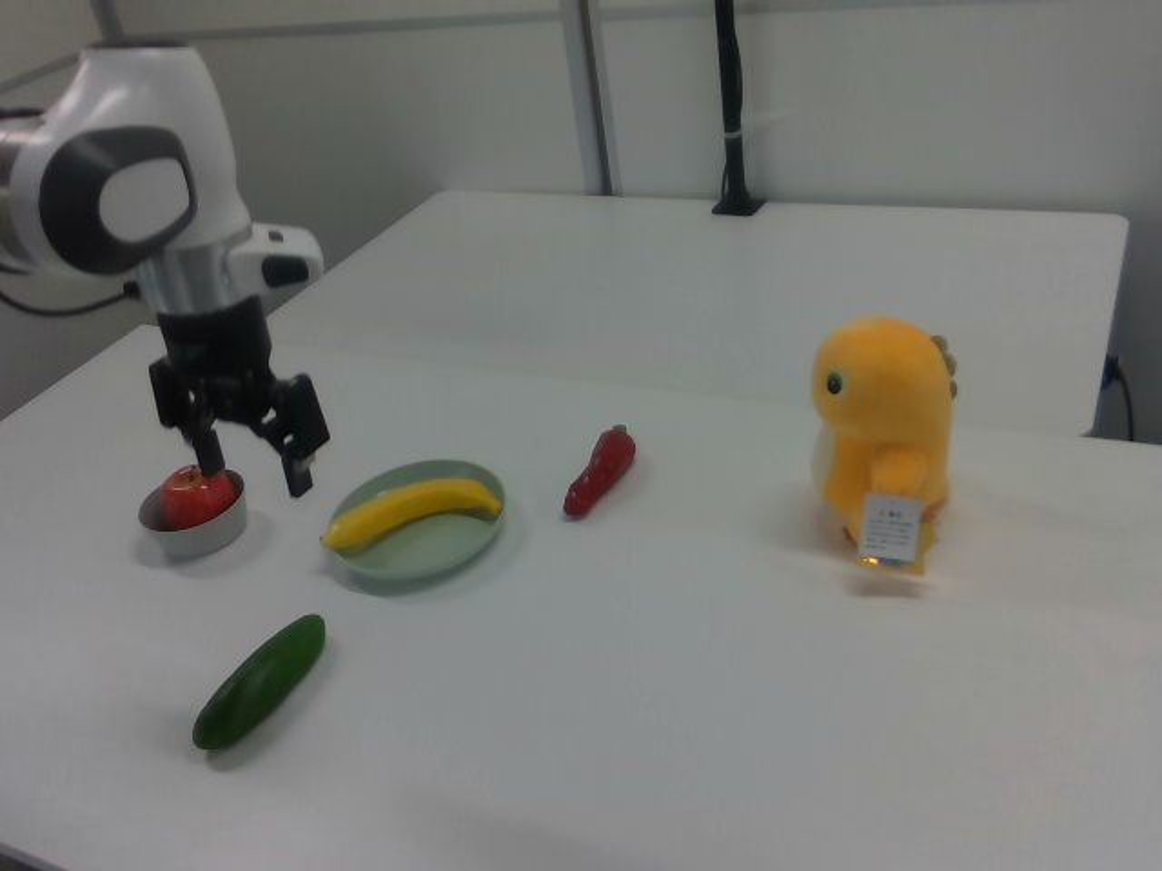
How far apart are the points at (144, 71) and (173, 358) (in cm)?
21.2
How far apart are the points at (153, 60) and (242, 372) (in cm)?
23.1
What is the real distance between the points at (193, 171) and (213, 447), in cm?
26.2
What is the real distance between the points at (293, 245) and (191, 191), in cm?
9.7
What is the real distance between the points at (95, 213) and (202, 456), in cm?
28.8
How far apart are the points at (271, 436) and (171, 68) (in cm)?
27.7
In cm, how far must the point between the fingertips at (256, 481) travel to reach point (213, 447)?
4.9
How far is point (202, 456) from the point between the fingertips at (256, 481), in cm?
4.9
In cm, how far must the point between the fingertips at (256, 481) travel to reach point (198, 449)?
5.4
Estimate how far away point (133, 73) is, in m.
0.70
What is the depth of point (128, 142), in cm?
68.1
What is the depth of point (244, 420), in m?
0.85
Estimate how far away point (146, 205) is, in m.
0.69
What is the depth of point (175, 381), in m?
0.88
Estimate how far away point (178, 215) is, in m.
0.71
